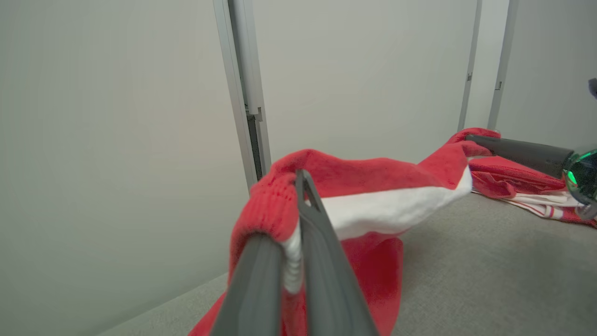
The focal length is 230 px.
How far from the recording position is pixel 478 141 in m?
0.256

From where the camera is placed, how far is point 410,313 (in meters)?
0.199

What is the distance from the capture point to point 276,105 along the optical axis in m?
0.580

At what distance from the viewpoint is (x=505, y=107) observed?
3.122 ft

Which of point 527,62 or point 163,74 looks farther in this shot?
point 527,62

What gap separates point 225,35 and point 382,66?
0.492 m

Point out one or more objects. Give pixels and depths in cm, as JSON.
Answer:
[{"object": "pale wall panel", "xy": [116, 116], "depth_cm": 41.3}]

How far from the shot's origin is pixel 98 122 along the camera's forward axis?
1.321ft

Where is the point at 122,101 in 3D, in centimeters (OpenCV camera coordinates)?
(-32.6, -14.2, 41.2)

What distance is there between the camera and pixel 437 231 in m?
0.297

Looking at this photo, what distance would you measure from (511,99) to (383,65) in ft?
2.208

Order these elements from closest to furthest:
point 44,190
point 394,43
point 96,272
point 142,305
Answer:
1. point 44,190
2. point 96,272
3. point 142,305
4. point 394,43

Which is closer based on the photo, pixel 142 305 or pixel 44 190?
pixel 44 190

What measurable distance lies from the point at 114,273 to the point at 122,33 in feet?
1.607

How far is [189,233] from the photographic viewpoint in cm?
55.4

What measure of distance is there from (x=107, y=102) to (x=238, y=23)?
30.3 centimetres

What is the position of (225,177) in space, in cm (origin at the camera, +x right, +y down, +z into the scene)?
(-17.9, -0.1, 56.0)

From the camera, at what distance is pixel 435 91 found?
2.922 feet
